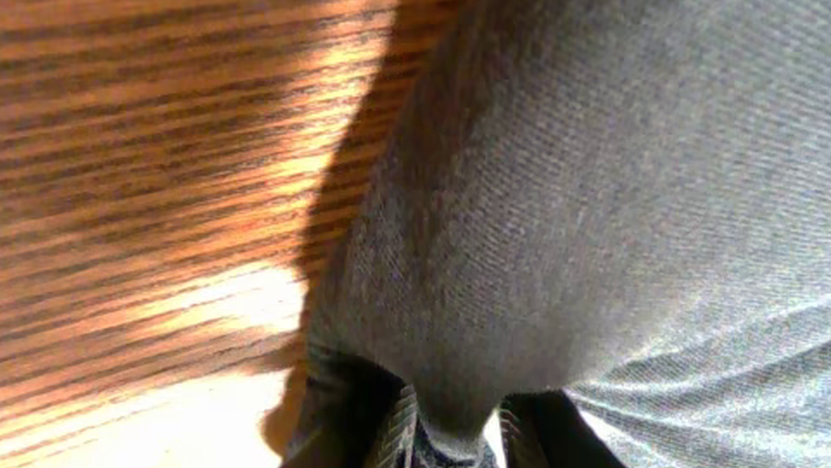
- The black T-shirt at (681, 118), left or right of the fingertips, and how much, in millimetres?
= right 31
